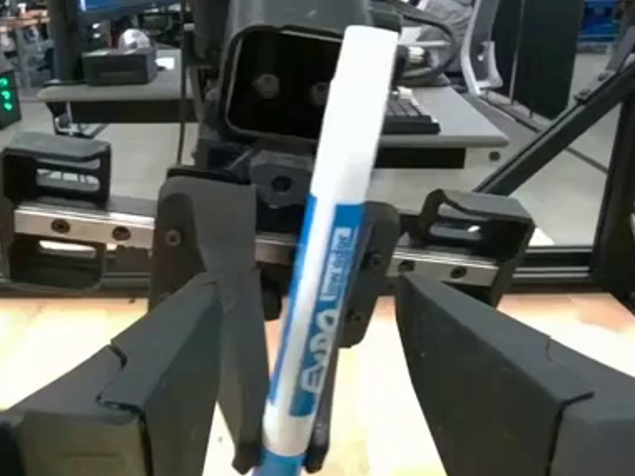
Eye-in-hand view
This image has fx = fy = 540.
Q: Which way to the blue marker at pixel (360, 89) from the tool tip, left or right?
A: right
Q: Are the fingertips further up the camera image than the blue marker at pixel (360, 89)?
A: no
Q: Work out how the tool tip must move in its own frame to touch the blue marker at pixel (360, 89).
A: 0.4 inches to the right, 1.5 inches up, 0.5 inches forward
